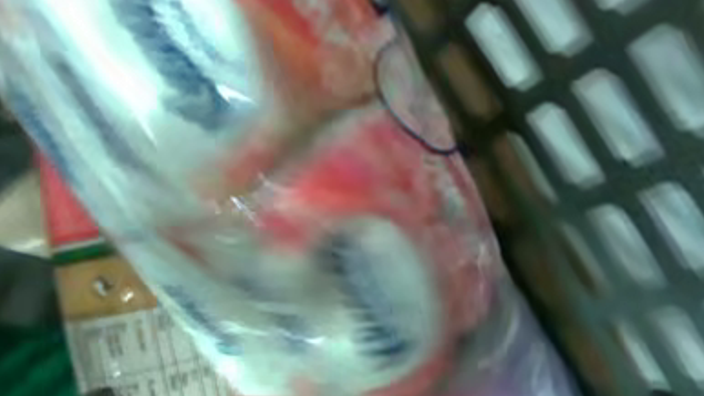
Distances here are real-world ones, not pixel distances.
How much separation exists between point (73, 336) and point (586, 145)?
15.5 centimetres

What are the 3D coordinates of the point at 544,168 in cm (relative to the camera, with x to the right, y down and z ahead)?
(6.4, -1.0, 19.4)

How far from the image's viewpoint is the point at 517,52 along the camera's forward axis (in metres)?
0.18

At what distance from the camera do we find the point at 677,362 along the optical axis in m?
0.18

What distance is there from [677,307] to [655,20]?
3.43 inches

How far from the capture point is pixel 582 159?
0.18 metres

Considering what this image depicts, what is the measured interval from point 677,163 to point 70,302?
166 millimetres

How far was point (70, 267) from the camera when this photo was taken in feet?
0.53

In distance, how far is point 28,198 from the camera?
0.21 m

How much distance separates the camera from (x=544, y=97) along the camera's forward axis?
179mm

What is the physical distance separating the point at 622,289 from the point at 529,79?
7.5cm

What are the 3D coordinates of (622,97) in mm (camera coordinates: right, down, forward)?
(73, -27, 155)

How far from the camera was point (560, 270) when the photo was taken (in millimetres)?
210

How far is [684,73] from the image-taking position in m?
0.14

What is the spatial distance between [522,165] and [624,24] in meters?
0.07

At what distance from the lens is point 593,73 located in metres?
0.16

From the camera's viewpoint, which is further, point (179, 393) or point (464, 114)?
point (464, 114)

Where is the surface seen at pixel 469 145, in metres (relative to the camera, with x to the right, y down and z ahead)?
(0.045, -0.020, 0.222)

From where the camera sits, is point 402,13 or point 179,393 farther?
point 402,13

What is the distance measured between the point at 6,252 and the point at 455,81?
201mm

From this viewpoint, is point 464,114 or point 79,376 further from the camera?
point 464,114
